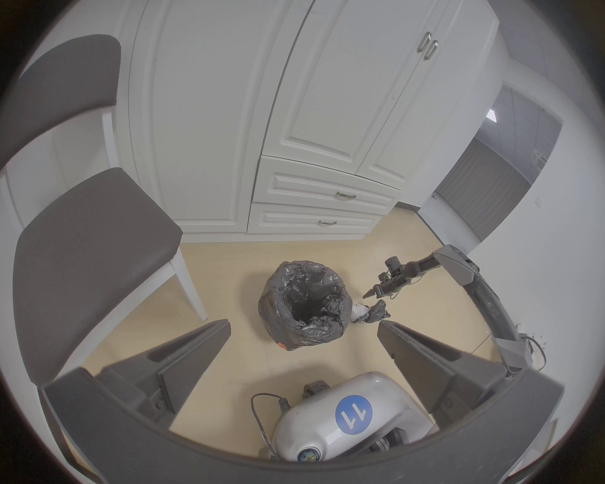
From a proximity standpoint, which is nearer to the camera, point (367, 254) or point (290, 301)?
point (290, 301)

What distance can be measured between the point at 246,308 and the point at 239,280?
128 millimetres

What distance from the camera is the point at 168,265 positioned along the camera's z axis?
231 millimetres

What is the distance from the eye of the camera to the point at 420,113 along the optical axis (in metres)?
0.46

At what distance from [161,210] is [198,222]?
39.6 cm

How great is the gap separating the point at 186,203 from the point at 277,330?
52.7 centimetres

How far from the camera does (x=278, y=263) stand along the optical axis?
2.548ft

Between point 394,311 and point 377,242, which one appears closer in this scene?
point 394,311

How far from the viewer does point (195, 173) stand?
1.436 ft

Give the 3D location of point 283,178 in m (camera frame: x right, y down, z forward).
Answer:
(-0.064, -0.227, 0.556)

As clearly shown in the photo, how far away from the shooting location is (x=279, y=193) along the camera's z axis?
1.974ft

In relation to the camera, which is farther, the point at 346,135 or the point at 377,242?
the point at 377,242

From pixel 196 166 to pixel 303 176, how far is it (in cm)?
36.6

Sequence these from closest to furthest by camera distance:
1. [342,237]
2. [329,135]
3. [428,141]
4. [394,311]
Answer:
[329,135] < [428,141] < [394,311] < [342,237]

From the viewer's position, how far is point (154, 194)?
429 mm

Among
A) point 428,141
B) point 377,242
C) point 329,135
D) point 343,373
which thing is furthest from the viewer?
point 377,242

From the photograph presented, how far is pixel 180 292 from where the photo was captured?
0.52m

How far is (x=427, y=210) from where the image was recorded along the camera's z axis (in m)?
2.48

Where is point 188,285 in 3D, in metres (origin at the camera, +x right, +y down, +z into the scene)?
(-0.252, 0.096, 0.314)

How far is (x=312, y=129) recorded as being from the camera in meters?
0.45

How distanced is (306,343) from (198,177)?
59.4cm

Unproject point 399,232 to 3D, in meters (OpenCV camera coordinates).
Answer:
(0.974, -0.103, 1.481)

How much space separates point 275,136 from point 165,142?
328 millimetres
